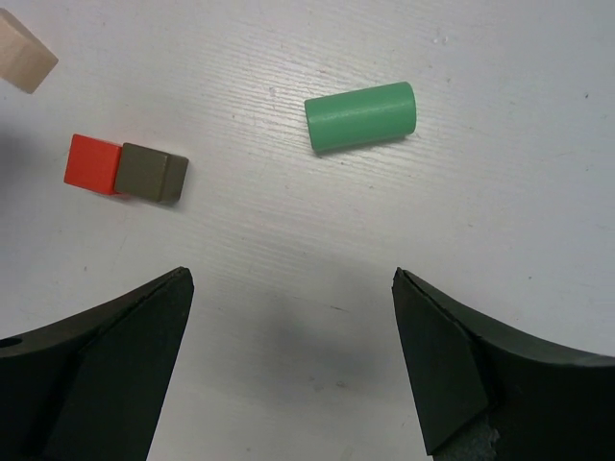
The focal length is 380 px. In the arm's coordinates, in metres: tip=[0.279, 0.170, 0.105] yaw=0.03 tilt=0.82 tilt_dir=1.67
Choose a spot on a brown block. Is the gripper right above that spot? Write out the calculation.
Brown block: pixel (26, 61)
Spot straight below the gripper: (309, 251)
Error right in the picture ≈ -0.175 m
Error up in the picture ≈ 0.116 m
Picture right, in the arm's axes = (cos(yaw), sin(yaw)) = (cos(0.03), sin(0.03)) = (1.000, 0.030)
Picture up, in the arm's axes = (-sin(yaw), cos(yaw)) = (-0.030, 1.000)
Move = error right · picture right + error up · picture up = -0.175 · (1.000, 0.030) + 0.116 · (-0.030, 1.000) = (-0.178, 0.111) m
Target = tip + move = (0.279, 0.170) + (-0.178, 0.111) = (0.101, 0.281) m
Distance to move = √((-0.178)² + 0.111²) = 0.210 m
Lined up (within 0.02 m)? 0.210 ≥ 0.02, so no
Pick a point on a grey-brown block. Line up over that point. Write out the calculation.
Grey-brown block: pixel (150, 173)
Spot straight below the gripper: (309, 251)
Error right in the picture ≈ -0.089 m
Error up in the picture ≈ 0.047 m
Picture right, in the arm's axes = (cos(yaw), sin(yaw)) = (cos(0.03), sin(0.03)) = (1.000, 0.030)
Picture up, in the arm's axes = (-sin(yaw), cos(yaw)) = (-0.030, 1.000)
Move = error right · picture right + error up · picture up = -0.089 · (1.000, 0.030) + 0.047 · (-0.030, 1.000) = (-0.090, 0.044) m
Target = tip + move = (0.279, 0.170) + (-0.090, 0.044) = (0.189, 0.214) m
Distance to move = √((-0.090)² + 0.044²) = 0.100 m
Lined up to begin with (within 0.02 m)? 0.100 ≥ 0.02, so no
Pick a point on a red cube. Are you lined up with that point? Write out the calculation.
Red cube: pixel (92, 163)
Spot straight below the gripper: (309, 251)
Error right in the picture ≈ -0.123 m
Error up in the picture ≈ 0.053 m
Picture right, in the arm's axes = (cos(yaw), sin(yaw)) = (cos(0.03), sin(0.03)) = (1.000, 0.030)
Picture up, in the arm's axes = (-sin(yaw), cos(yaw)) = (-0.030, 1.000)
Move = error right · picture right + error up · picture up = -0.123 · (1.000, 0.030) + 0.053 · (-0.030, 1.000) = (-0.125, 0.049) m
Target = tip + move = (0.279, 0.170) + (-0.125, 0.049) = (0.154, 0.219) m
Distance to move = √((-0.125)² + 0.049²) = 0.134 m
Lined up (within 0.02 m)? 0.134 ≥ 0.02, so no
